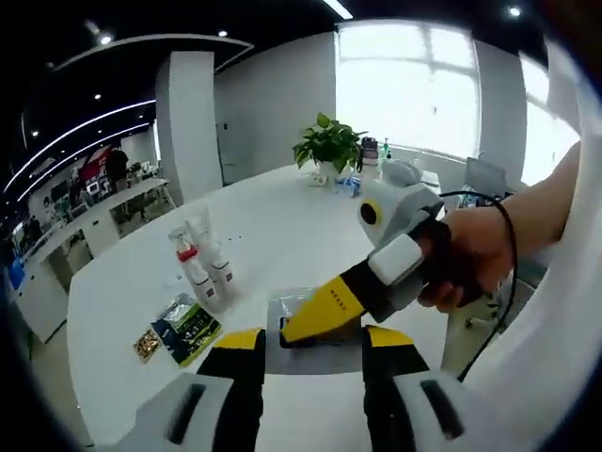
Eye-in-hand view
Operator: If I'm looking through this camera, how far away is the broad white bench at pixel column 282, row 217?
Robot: 69.4 centimeters
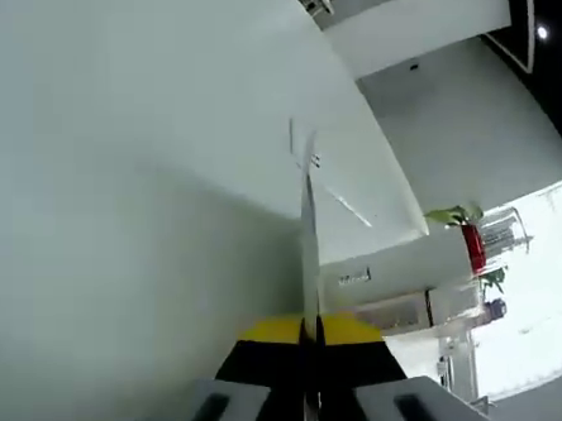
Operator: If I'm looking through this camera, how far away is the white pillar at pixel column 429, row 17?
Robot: 166.6 centimeters
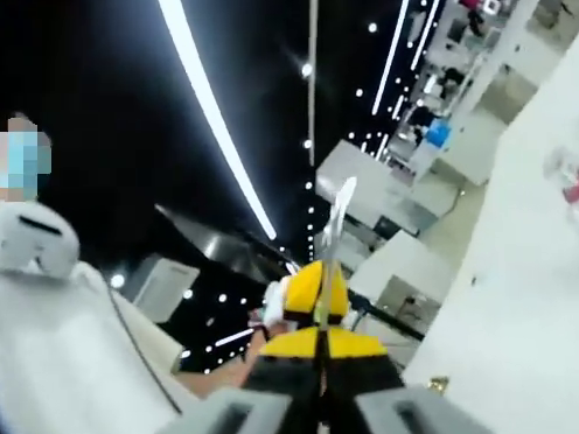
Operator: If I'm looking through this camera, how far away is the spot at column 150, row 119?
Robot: 182.4 centimeters
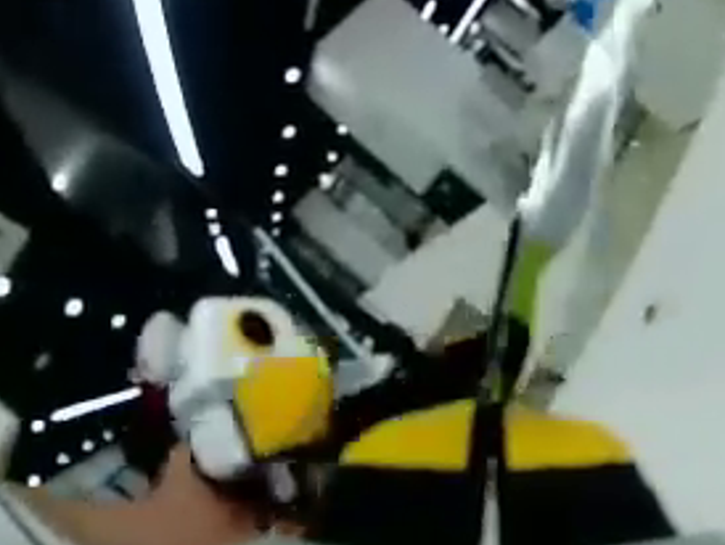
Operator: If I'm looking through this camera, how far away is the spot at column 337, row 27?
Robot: 471.0 centimeters
